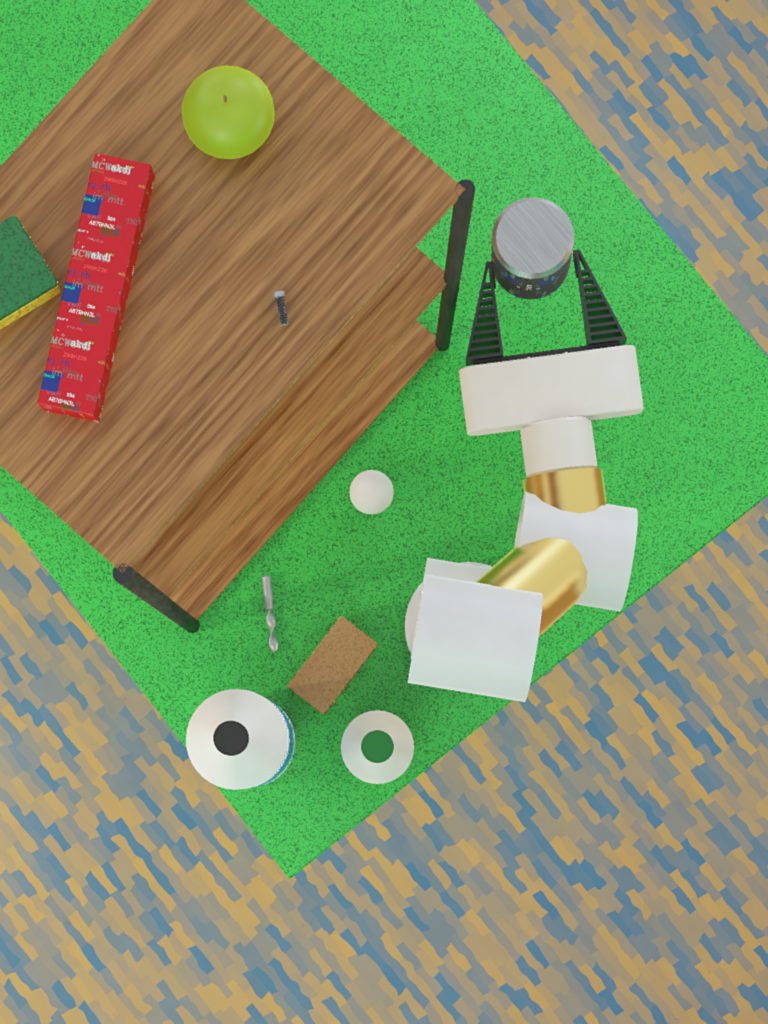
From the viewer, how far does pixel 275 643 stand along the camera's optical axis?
91.14 inches

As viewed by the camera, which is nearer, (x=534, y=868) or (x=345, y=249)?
(x=345, y=249)

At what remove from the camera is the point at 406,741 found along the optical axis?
2180 millimetres

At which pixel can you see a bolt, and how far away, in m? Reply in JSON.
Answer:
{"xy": [281, 306], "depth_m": 1.704}

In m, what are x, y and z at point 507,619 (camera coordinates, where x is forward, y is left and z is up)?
(1.994, -0.104, -0.091)

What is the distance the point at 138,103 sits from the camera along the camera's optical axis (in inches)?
67.99

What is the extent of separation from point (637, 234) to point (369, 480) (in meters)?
0.371

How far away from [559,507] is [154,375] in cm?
52.6

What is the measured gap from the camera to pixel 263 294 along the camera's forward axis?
1.712 metres

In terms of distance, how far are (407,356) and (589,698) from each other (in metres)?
0.890

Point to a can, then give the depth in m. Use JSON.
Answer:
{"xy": [532, 248], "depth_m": 2.113}

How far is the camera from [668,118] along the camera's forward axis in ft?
10.444

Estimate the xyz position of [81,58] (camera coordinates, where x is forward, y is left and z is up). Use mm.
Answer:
(2384, 305, 458)

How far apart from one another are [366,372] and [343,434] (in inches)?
12.39

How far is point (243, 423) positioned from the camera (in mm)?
1702

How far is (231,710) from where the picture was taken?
6.711 ft

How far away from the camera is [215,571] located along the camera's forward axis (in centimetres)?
232.0

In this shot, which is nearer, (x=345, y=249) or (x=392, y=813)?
(x=345, y=249)

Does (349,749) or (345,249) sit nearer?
(345,249)
